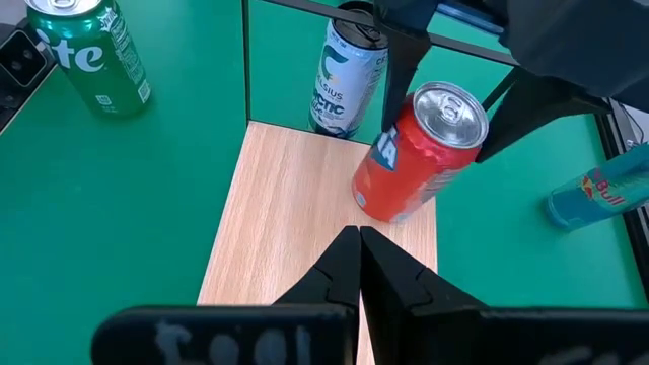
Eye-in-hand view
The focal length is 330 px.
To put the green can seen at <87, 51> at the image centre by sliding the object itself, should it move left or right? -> Right.
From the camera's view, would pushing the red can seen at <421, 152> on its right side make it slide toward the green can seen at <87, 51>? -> Yes.
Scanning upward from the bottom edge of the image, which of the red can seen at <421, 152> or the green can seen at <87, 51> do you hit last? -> The green can.
